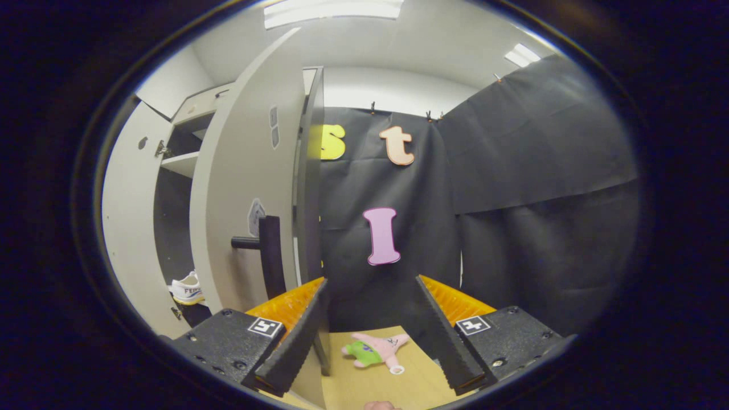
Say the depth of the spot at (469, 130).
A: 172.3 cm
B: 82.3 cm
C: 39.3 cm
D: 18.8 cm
B: 82.3 cm
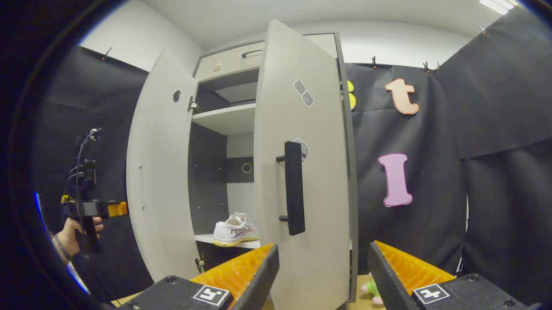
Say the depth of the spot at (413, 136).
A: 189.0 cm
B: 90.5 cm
B: 90.5 cm
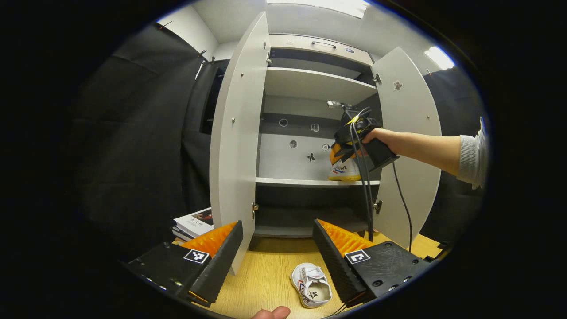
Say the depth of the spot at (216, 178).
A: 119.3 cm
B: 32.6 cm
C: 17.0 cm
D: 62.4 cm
C: 17.0 cm
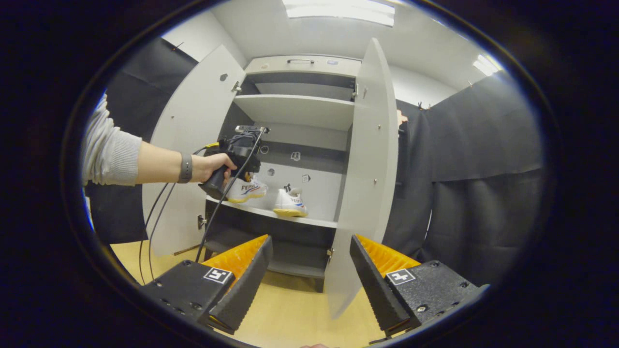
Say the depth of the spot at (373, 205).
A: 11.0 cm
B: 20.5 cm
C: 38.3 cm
B: 20.5 cm
